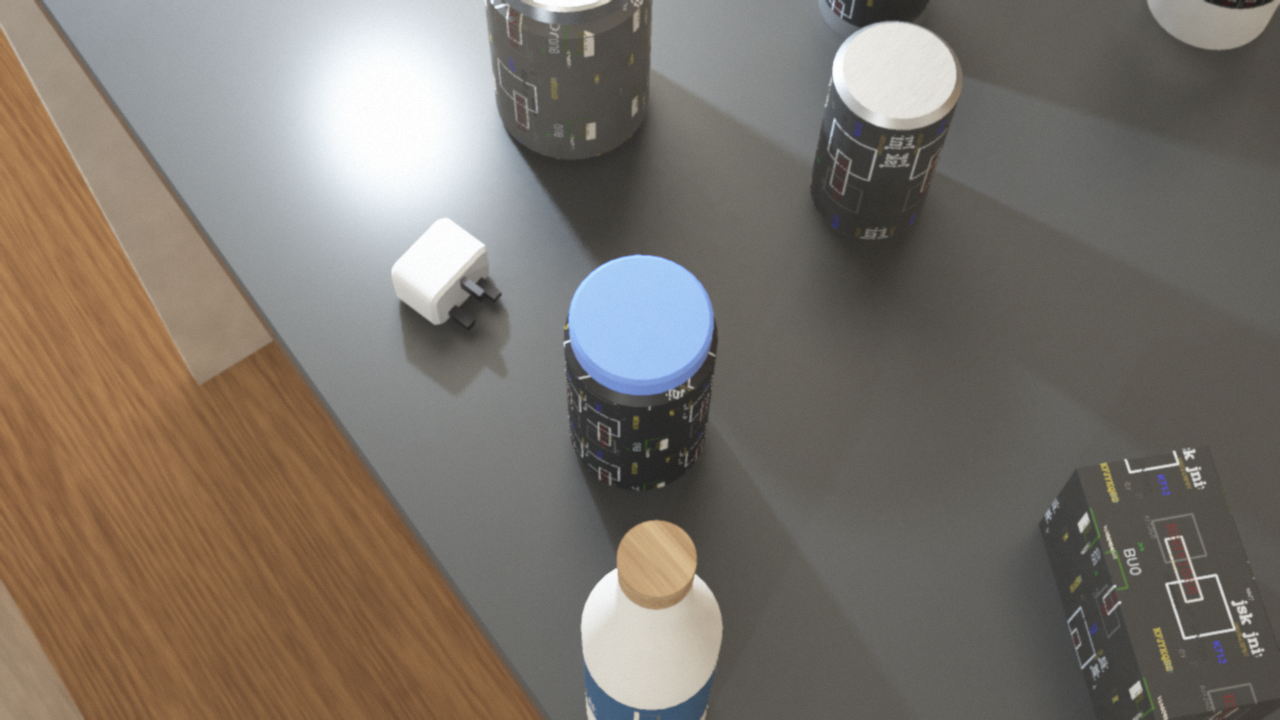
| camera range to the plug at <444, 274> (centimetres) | 91.0 |
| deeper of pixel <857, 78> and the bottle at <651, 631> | pixel <857, 78> |
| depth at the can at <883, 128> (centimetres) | 85.4 |
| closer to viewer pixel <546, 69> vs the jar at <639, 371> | jar at <639, 371> |
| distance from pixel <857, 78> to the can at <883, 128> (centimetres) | 3.0 |
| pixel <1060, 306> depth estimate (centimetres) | 94.5 |
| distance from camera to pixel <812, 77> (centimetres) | 100.7 |
